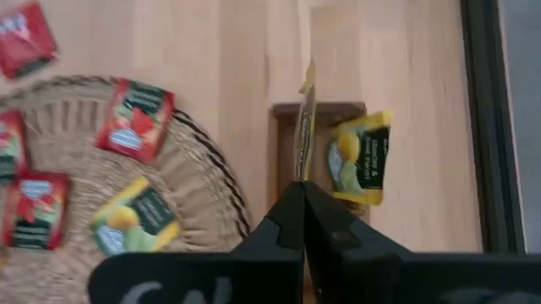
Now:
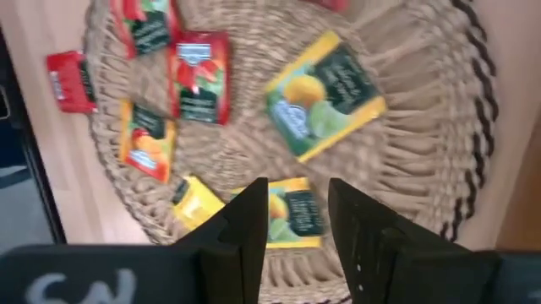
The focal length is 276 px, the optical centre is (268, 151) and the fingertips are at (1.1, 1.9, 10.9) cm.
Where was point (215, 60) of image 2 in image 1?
[53, 195]
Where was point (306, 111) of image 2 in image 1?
[123, 235]
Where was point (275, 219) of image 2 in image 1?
out of view
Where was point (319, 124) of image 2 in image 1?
[133, 244]
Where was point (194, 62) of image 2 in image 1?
[35, 196]
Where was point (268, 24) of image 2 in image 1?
[102, 169]
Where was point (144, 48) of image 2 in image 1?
out of view
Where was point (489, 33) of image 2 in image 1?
[236, 180]
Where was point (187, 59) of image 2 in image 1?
[28, 194]
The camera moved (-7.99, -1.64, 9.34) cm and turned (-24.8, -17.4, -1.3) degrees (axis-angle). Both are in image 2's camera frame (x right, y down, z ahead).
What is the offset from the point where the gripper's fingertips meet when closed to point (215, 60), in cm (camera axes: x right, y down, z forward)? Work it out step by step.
In image 1: (53, 195)
Lens distortion: small
Corrected for the turn = (53, 195) rotated by (24.8, 17.4, 1.3) degrees = (162, 72)
Disparity in x = 162 − 215 = -53 px
Pixels from centre = 162 − 268 = -106 px
Depth = (focal length × move right − pixels from centre × move ahead) ÷ disparity = (276 × (-7.99) − (-106) × 9.34) ÷ (-53) = (-2205.24 − (-990.04)) ÷ (-53) = -1215.2 ÷ (-53) = 22.9 cm
Right of the camera = (x − centre x) × depth ÷ focal length = (215 − 268) × 22.9 ÷ 276 = -4.4 cm
Down from the camera = (y − centre y) × depth ÷ focal length = (60 − 151) × 22.9 ÷ 276 = -7.6 cm
From the fingertips = (right, down, depth) − fingertips = (-4.4, -7.6, 22.9) − (1.1, 1.9, 10.9) = (-5.5, -9.5, 12.0) cm
Would the fingertips close on that exact spot? no
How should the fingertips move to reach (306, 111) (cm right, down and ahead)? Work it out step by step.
In image 1: (123, 235)
Lens distortion: small
Corrected for the turn = (123, 235) rotated by (24.8, 17.4, 1.3) degrees = (221, 108)
Disparity in x = 221 − 306 = -85 px
Pixels from centre = 221 − 268 = -47 px
Depth = (focal length × move right − pixels from centre × move ahead) ÷ disparity = (276 × (-7.99) − (-47) × 9.34) ÷ (-85) = (-2205.24 − (-438.98)) ÷ (-85) = -1766.26 ÷ (-85) = 20.8 cm
Right of the camera = (x − centre x) × depth ÷ focal length = (306 − 268) × 20.8 ÷ 276 = 2.9 cm
Down from the camera = (y − centre y) × depth ÷ focal length = (111 − 151) × 20.8 ÷ 276 = -3.0 cm
From the fingertips = (right, down, depth) − fingertips = (2.9, -3.0, 20.8) − (1.1, 1.9, 10.9) = (1.8, -4.9, 9.9) cm
Would the fingertips close on that exact spot? no
